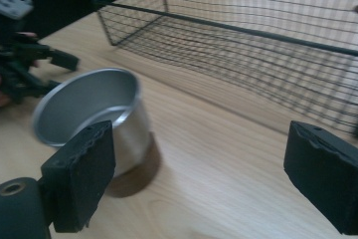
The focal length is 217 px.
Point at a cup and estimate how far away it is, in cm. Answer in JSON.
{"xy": [93, 117], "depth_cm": 19.4}
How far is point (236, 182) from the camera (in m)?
0.178
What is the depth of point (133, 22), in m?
0.450
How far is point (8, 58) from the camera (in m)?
0.254
